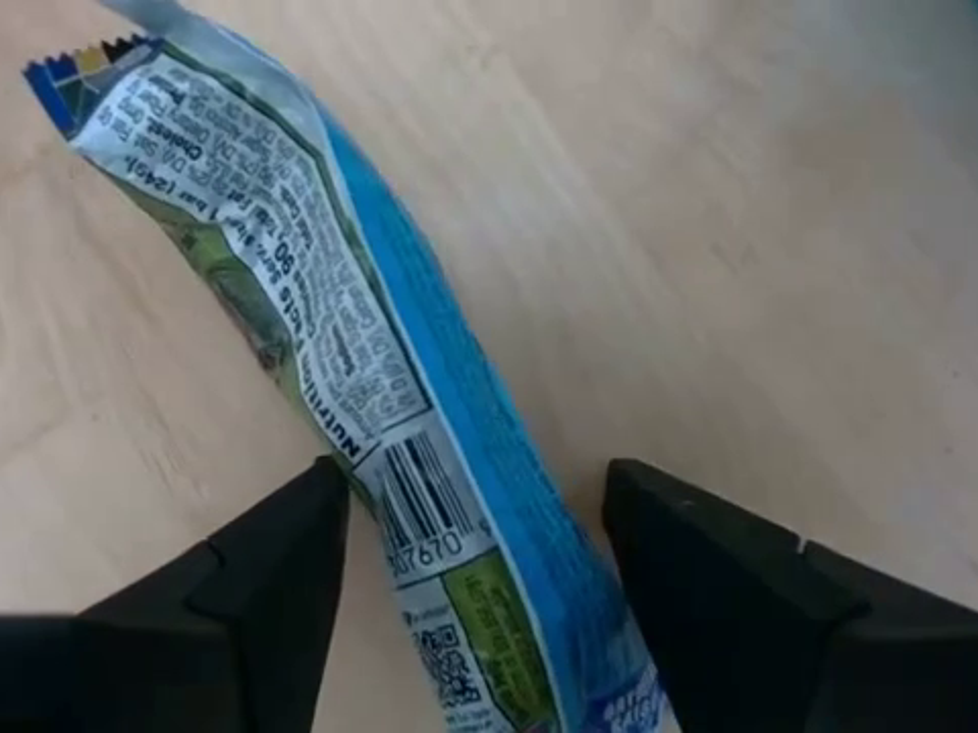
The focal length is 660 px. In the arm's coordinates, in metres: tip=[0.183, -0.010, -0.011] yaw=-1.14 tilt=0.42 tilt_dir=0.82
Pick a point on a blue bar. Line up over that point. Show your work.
Blue bar: pixel (353, 387)
Spot straight below the gripper: (482, 481)
Error right in the picture ~ -0.014 m
Error up in the picture ~ 0.015 m
Picture right, in the arm's axes = (cos(yaw), sin(yaw)) = (cos(-1.14), sin(-1.14)) = (0.418, -0.909)
Picture up, in the arm's axes = (-sin(yaw), cos(yaw)) = (0.909, 0.418)
Move = error right * picture right + error up * picture up = -0.014 * (0.418, -0.909) + 0.015 * (0.909, 0.418) = (0.008, 0.019) m
Goal = tip + move = (0.183, -0.010) + (0.008, 0.019) = (0.191, 0.009) m
Distance to move = sqrt(0.008**2 + 0.019**2) = 0.021 m
Already lined up (within 0.02 m)? 0.021 >= 0.02, so no
